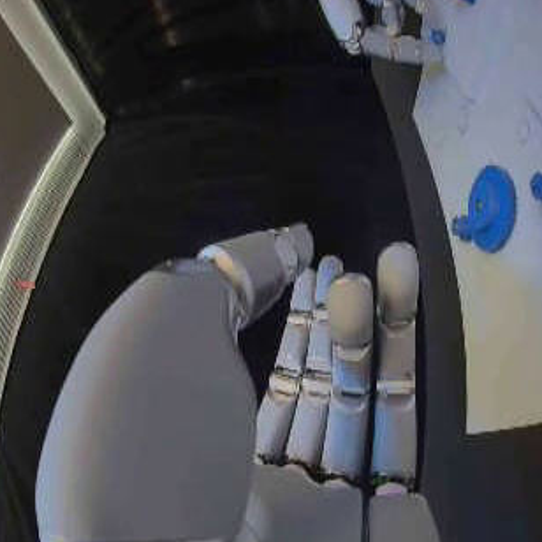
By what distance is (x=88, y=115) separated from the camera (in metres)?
1.164

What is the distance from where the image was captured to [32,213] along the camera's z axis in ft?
2.846

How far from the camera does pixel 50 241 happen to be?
0.943 meters

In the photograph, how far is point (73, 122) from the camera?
1086 millimetres

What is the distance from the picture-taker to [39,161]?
3.044ft

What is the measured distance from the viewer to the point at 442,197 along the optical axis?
11.67 inches

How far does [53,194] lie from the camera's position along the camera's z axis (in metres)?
0.976
